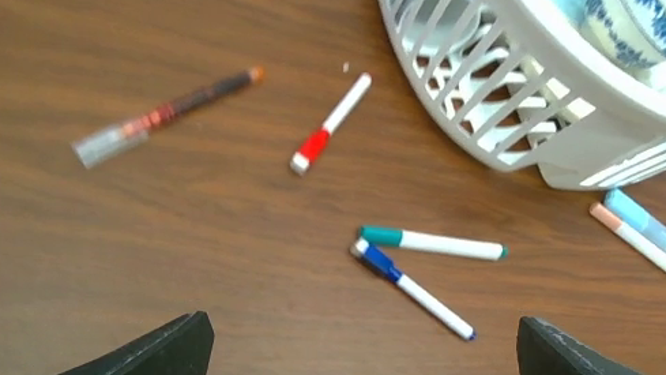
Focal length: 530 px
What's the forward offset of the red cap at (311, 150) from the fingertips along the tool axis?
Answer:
Approximately 22.2 cm.
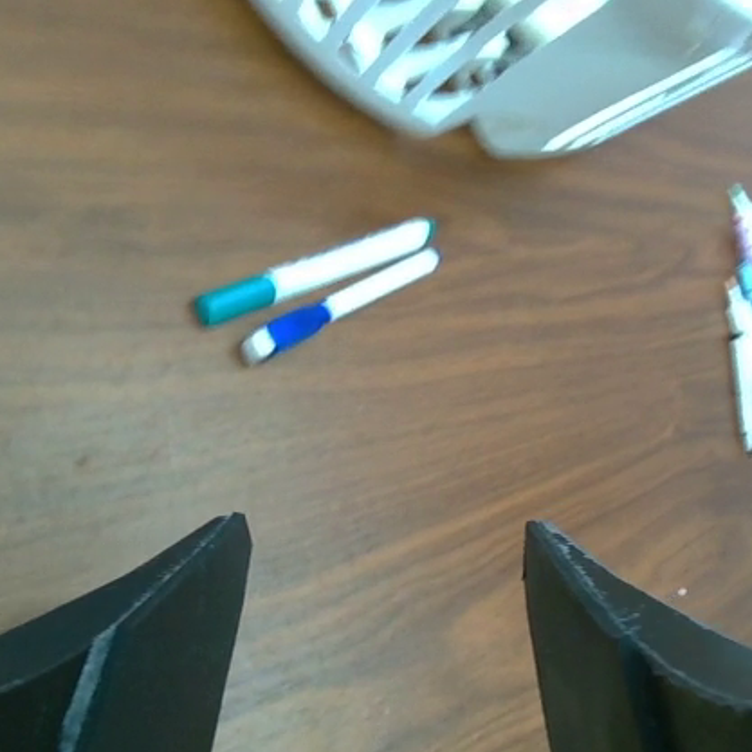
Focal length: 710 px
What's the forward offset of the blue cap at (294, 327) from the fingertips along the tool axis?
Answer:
Approximately 12.7 cm.
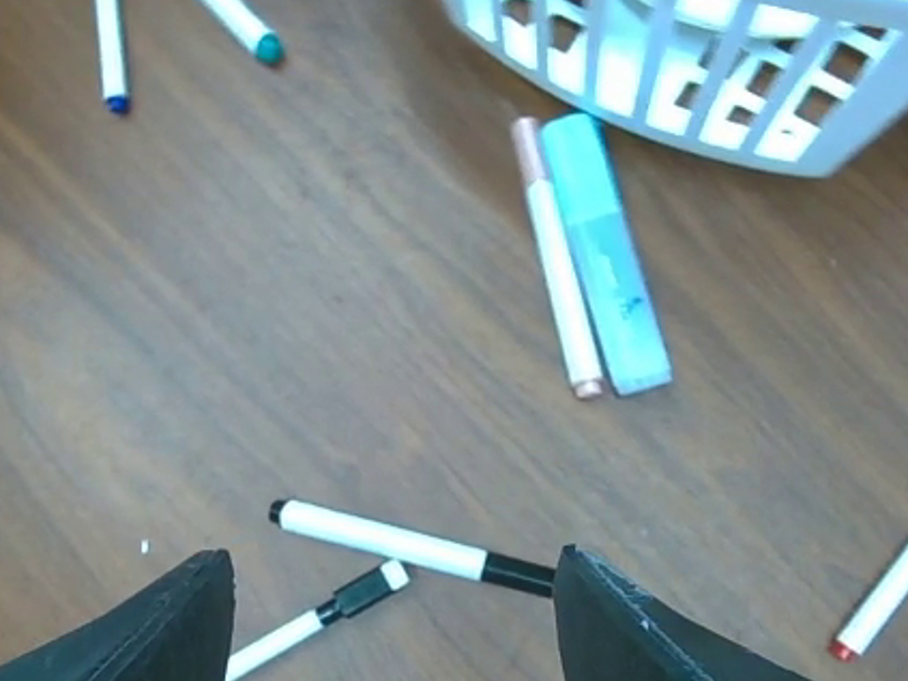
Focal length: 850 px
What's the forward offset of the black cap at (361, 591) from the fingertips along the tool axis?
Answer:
Approximately 10.0 cm.
